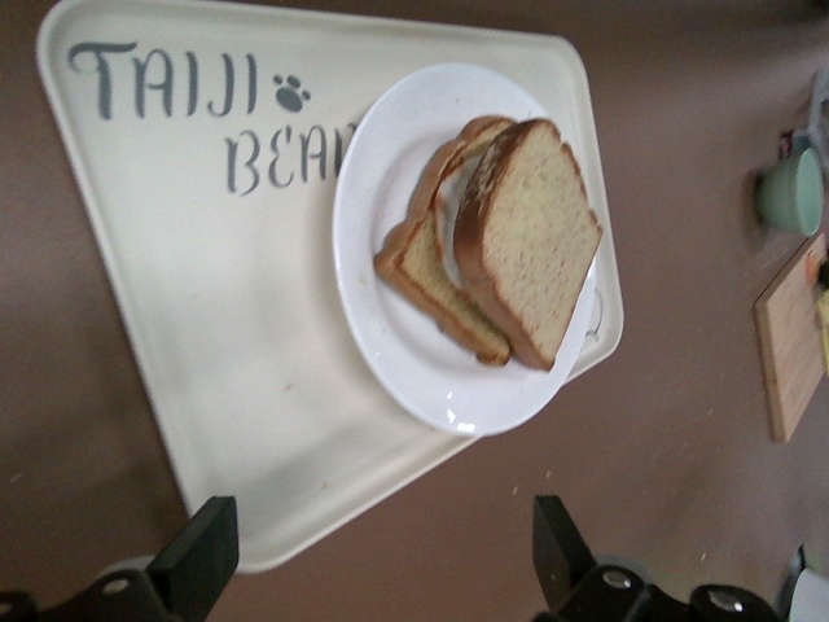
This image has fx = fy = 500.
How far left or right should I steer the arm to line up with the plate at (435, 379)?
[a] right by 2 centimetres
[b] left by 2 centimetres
[a]
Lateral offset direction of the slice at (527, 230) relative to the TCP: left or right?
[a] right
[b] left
[a]
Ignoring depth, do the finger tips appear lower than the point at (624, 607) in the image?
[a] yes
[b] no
[b]
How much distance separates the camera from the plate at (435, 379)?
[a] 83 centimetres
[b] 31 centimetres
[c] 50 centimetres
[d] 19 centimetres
[b]
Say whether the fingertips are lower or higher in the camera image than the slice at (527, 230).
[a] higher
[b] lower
[b]
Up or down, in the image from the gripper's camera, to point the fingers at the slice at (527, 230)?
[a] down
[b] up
[b]
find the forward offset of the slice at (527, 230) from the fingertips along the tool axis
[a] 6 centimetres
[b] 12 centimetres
[b]
